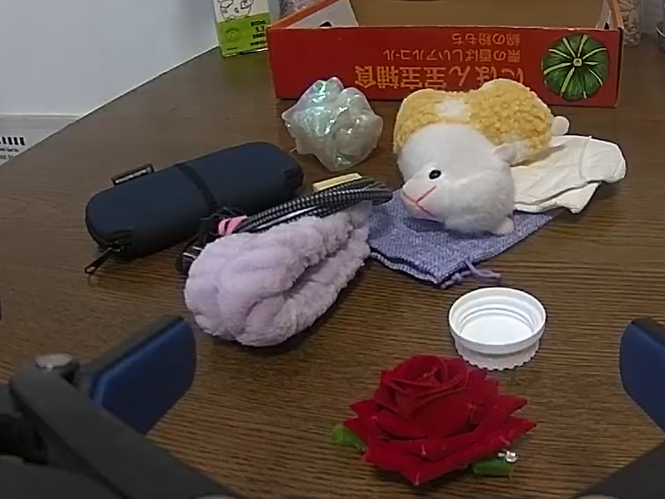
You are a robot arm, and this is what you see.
Find the true width of the purple cloth at <254, 289>. Give it in metres. No need to be exact. Tell me briefly.

The width of the purple cloth at <254, 289> is 0.05 metres.

Roughly how far is the red fabric rose at <434, 417> from the purple cloth at <254, 289> in the actual scene, in metres? No need to be exact. Answer in a sentence.

Measured point to point, the red fabric rose at <434, 417> and the purple cloth at <254, 289> are 0.10 metres apart.

